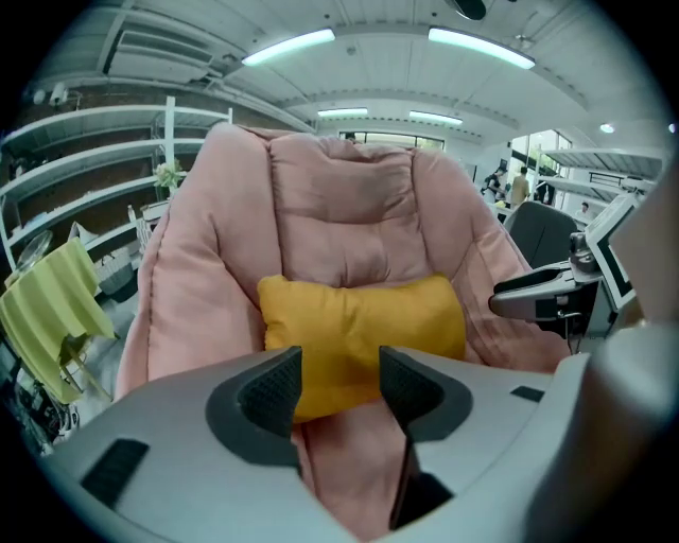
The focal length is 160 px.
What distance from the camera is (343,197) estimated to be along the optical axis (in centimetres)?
31.6

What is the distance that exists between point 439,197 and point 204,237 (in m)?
0.469

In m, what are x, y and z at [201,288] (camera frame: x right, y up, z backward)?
(-0.143, -0.021, -0.132)

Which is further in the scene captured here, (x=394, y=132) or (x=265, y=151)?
(x=394, y=132)

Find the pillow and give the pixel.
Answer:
[361, 333]

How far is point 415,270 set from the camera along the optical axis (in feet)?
1.158

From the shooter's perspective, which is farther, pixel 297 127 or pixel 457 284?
pixel 297 127

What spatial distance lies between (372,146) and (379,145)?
2.1 centimetres

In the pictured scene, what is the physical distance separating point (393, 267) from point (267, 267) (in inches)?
10.28

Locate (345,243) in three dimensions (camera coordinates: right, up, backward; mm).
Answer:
(7, 54, -333)

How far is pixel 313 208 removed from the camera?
30.5 centimetres

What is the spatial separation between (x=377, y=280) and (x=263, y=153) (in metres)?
0.360

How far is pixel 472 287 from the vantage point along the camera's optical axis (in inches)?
11.11

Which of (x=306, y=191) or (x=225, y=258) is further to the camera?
(x=306, y=191)

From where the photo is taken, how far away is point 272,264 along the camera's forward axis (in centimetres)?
25.3

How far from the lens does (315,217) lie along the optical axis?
315 mm

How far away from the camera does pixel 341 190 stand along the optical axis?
308 millimetres

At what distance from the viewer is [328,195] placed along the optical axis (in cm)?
30.5
